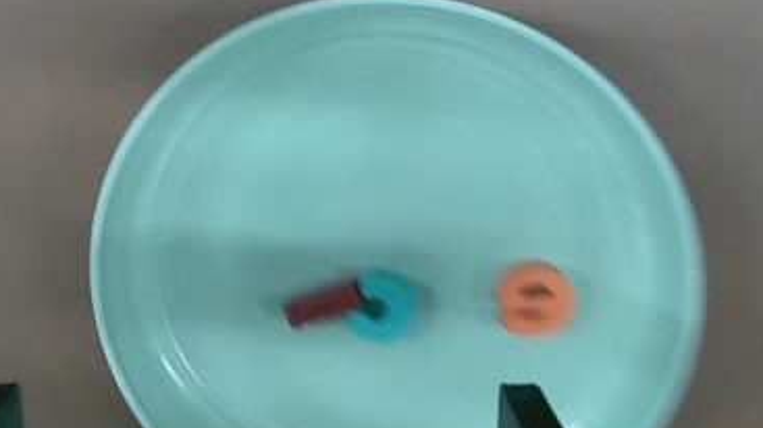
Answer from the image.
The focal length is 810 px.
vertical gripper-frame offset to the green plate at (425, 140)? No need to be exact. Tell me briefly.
Nudge it 0.04 m up.

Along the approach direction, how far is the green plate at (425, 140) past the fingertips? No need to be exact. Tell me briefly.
Roughly 0.11 m.

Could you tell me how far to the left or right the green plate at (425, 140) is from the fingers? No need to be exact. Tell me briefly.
I'd say 0.05 m right.

